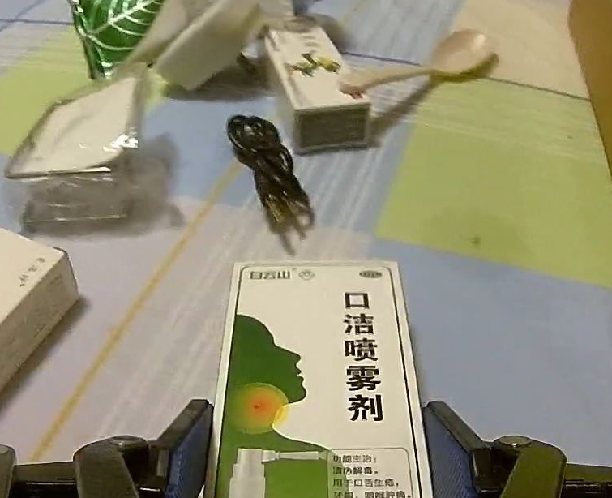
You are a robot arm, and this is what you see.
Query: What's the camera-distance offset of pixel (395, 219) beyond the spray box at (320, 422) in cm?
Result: about 13.5cm
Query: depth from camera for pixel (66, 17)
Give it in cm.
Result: about 45.7cm
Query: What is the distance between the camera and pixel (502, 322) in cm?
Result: about 22.1cm
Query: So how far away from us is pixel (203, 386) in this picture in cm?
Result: about 20.2cm
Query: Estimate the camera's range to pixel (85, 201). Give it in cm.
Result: about 25.3cm
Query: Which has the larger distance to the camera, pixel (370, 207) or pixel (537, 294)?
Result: pixel (370, 207)
